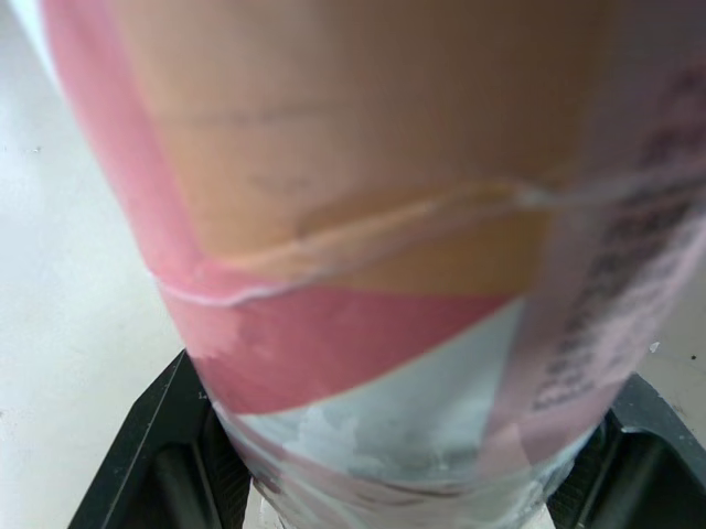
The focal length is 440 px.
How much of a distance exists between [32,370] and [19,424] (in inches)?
0.65

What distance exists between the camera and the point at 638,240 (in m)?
0.064

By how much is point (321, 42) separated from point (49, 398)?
0.146 m

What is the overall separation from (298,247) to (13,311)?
144mm

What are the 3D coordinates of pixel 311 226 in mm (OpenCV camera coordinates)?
(-5, -4, 51)

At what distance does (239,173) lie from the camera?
0.051 metres

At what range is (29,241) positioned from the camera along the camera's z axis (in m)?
0.150

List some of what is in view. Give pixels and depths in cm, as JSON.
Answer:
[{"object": "pink tube", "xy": [364, 276], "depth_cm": 5.1}]

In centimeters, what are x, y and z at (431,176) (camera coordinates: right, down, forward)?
(0.8, -0.9, 4.8)

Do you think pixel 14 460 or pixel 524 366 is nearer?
pixel 524 366

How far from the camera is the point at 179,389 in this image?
6.8cm

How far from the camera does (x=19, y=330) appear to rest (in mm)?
143

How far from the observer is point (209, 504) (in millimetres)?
67

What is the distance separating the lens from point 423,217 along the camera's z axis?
0.049 metres

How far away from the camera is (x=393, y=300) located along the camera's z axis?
52 millimetres

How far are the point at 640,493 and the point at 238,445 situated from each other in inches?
2.34

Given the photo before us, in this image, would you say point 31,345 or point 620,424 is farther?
point 31,345

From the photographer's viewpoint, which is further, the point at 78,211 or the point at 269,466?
the point at 78,211
